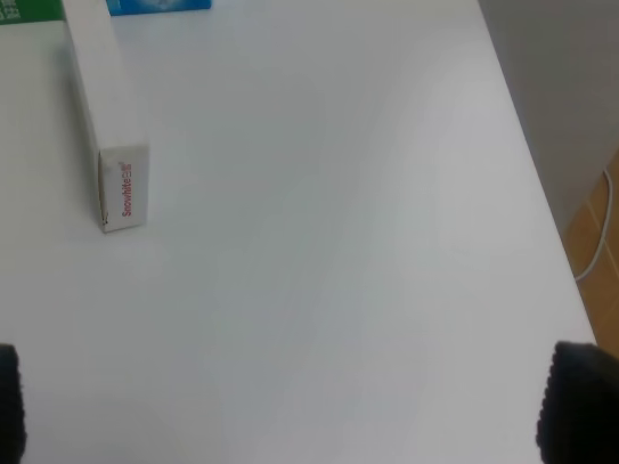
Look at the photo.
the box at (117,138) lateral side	left
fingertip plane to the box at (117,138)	278 millimeters
